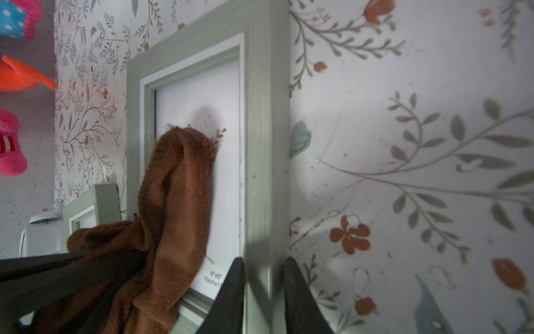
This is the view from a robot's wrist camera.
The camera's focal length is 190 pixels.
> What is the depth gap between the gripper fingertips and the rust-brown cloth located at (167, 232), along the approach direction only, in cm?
Something like 3 centimetres.
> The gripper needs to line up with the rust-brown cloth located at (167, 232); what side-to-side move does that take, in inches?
Around 3 inches left.
